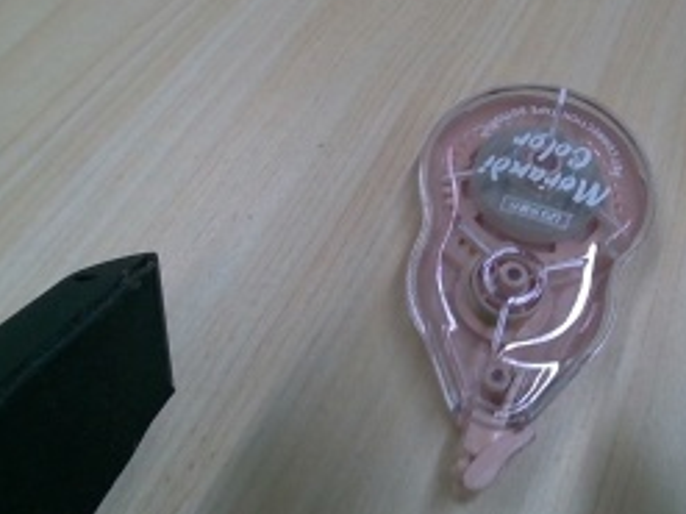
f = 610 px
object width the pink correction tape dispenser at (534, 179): 4.4 cm.
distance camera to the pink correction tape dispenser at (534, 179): 13.5 cm.
